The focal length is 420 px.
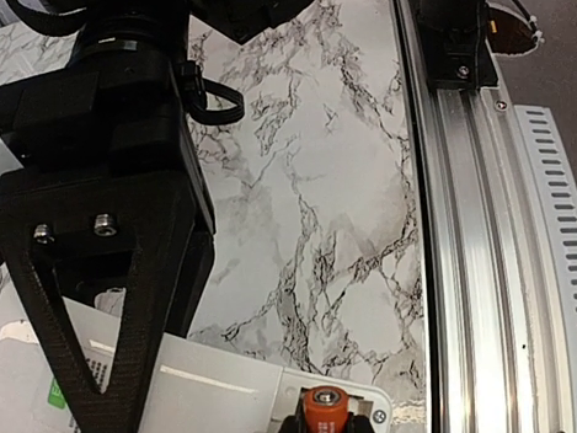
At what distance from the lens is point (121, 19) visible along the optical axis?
0.494ft

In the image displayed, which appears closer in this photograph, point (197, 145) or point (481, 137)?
point (481, 137)

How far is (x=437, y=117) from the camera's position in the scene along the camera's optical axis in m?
0.334

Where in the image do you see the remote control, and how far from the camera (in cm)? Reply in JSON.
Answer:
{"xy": [210, 400], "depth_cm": 10.8}

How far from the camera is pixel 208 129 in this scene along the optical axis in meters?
0.362

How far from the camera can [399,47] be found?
0.385m

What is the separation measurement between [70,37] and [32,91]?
507 mm

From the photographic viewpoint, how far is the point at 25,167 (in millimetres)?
116

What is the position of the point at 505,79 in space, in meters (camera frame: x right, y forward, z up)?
(0.205, 0.344, 0.132)

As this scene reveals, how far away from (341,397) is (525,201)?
0.266 metres

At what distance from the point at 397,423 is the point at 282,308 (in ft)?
0.352

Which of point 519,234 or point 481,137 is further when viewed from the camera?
point 481,137

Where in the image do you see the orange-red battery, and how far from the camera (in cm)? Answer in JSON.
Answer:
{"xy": [326, 416], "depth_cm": 8.2}

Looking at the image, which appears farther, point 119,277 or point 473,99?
point 473,99

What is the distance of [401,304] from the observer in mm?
263

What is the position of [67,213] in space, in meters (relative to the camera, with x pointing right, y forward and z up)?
(-0.065, 0.111, 0.001)

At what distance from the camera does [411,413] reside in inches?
8.99

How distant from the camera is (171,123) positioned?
11.0 cm

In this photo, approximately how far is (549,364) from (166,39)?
28.9 centimetres
